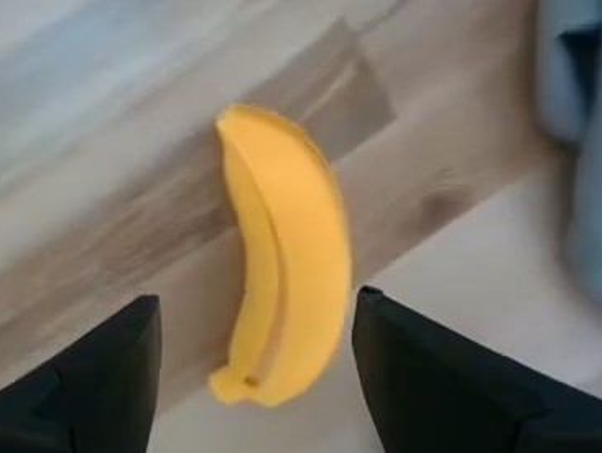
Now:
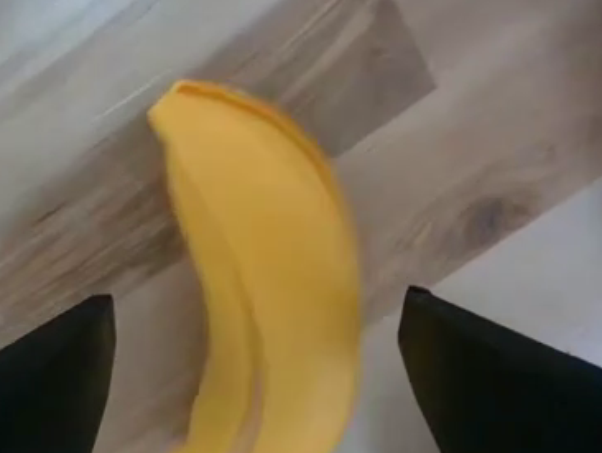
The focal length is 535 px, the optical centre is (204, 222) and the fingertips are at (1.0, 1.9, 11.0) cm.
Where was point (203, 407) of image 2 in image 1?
[239, 338]
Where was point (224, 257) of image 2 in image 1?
[267, 231]
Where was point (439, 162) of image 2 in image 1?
[401, 168]
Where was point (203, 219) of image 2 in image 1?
[254, 202]
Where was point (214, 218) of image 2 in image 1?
[264, 201]
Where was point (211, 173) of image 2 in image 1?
[261, 170]
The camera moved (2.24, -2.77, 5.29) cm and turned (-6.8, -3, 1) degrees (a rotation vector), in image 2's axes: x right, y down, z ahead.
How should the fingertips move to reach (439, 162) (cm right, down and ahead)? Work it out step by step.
Match in image 1: (401, 168)
Lens distortion: small
Corrected for the turn = (401, 168) rotated by (6.8, 3, -1) degrees = (436, 97)
Disparity in y = 97 − 162 = -65 px
Pixels from centre = 97 − 222 = -125 px
Depth = (focal length × move down − pixels from centre × move ahead) / disparity = (535 × (-2.77) − (-125) × 5.29) / (-65) = (-1481.95 − (-661.25)) / (-65) = -820.7 / (-65) = 12.6 cm
Right of the camera = (x − centre x) × depth / focal length = (439 − 204) × 12.6 / 535 = 5.5 cm
Down from the camera = (y − centre y) × depth / focal length = (162 − 222) × 12.6 / 535 = -1.4 cm
Offset = (right, down, depth) − fingertips = (5.5, -1.4, 12.6) − (1.0, 1.9, 11.0) = (4.5, -3.3, 1.6) cm
If I closed now, would that point be between the fingertips? no
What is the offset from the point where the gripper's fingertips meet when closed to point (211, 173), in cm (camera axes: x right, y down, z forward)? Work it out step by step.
Match in image 1: (261, 170)
Lens distortion: small
Corrected for the turn = (261, 170) rotated by (6.8, 3, -1) degrees = (289, 103)
Disparity in x = 289 − 211 = 78 px
Pixels from centre = 289 − 204 = 85 px
Depth = (focal length × move right − pixels from centre × move ahead) / disparity = (535 × 2.24 − 85 × 5.29) / 78 = (1198.4 − 449.65) / 78 = 748.75 / 78 = 9.6 cm
Right of the camera = (x − centre x) × depth / focal length = (211 − 204) × 9.6 / 535 = 0.1 cm
Down from the camera = (y − centre y) × depth / focal length = (173 − 222) × 9.6 / 535 = -0.9 cm
Offset = (right, down, depth) − fingertips = (0.1, -0.9, 9.6) − (1.0, 1.9, 11.0) = (-0.9, -2.8, -1.4) cm
If I closed now, would that point be between the fingertips? no
